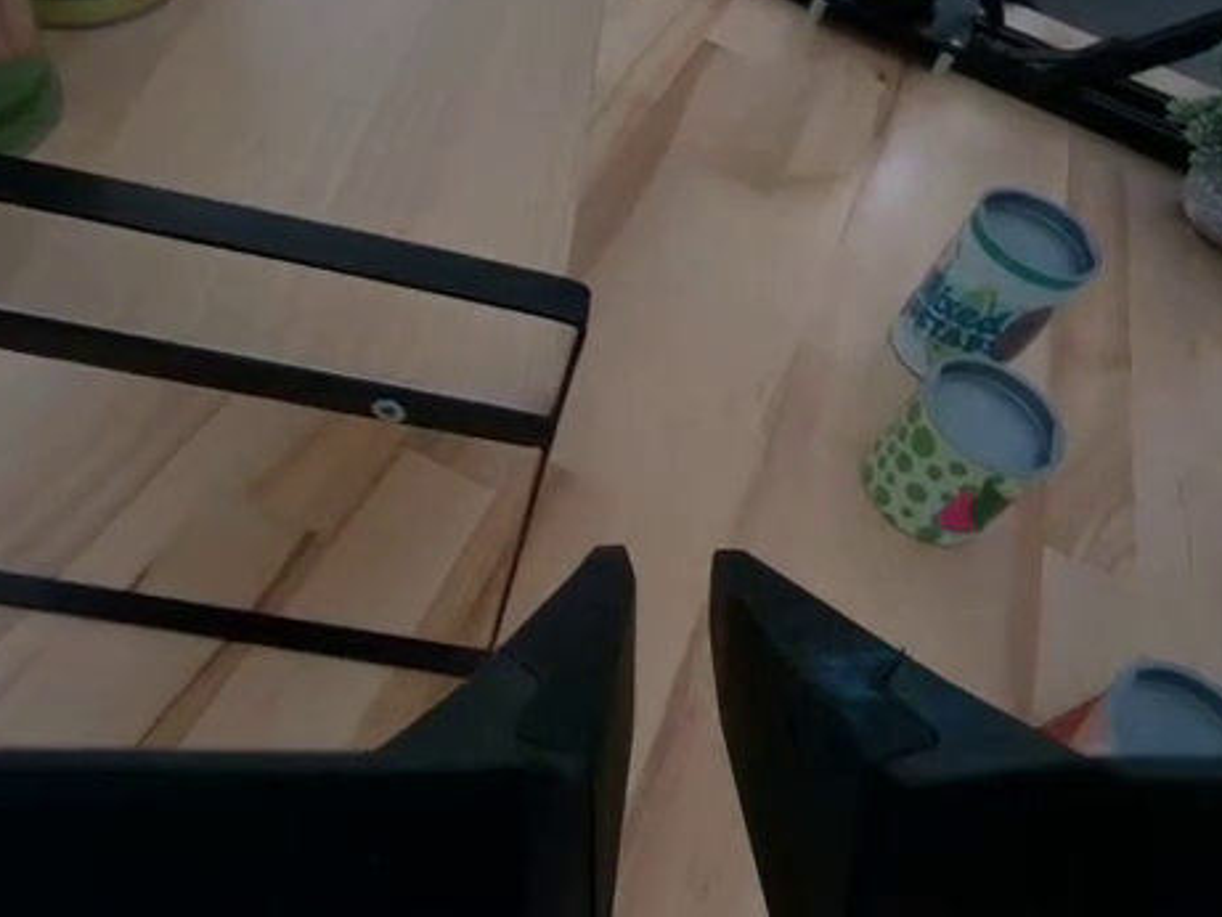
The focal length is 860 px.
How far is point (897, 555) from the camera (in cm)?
37.9
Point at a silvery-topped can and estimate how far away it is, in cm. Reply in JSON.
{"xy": [1016, 263], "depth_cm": 38.6}
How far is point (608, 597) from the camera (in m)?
0.089
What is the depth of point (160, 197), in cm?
15.5
